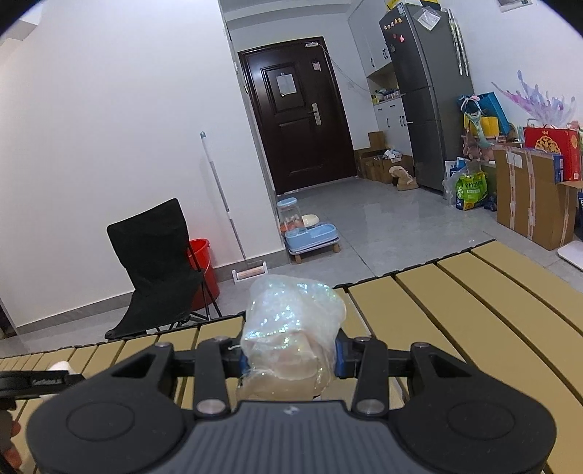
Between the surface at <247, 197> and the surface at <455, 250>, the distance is 115.8 cm.
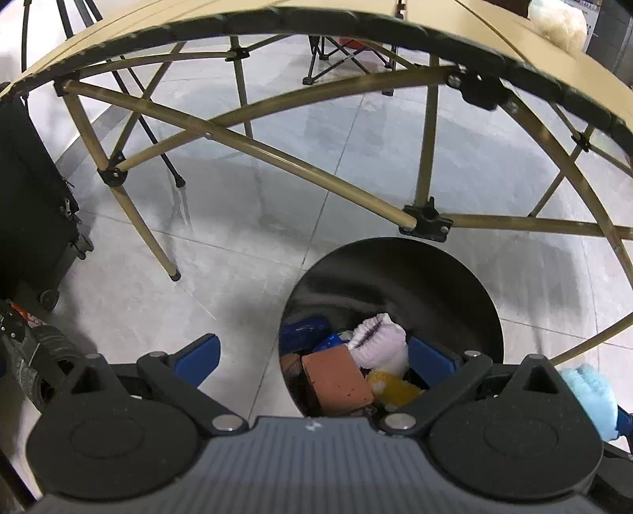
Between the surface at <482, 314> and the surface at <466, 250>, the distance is 39.9 cm.
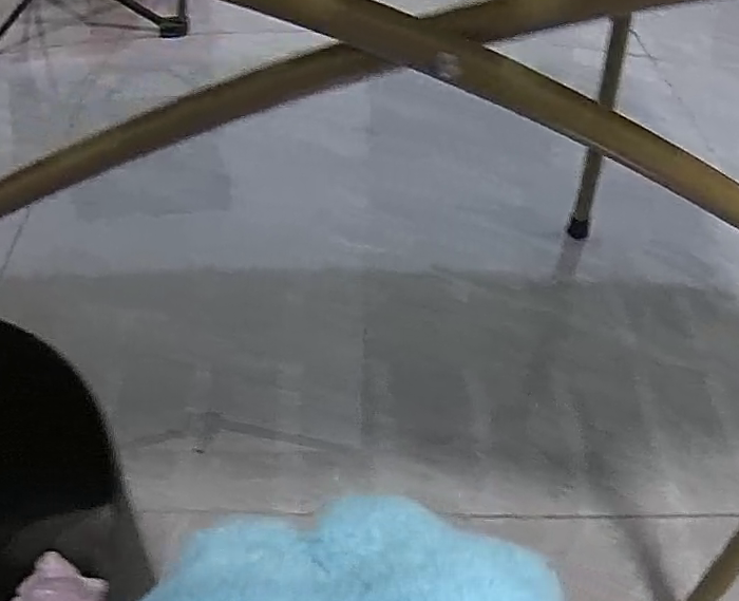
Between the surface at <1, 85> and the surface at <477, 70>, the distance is 101.4 cm.
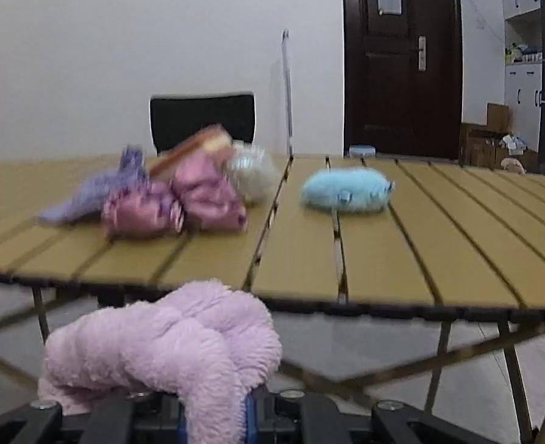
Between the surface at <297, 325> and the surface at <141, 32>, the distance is 149.7 cm.
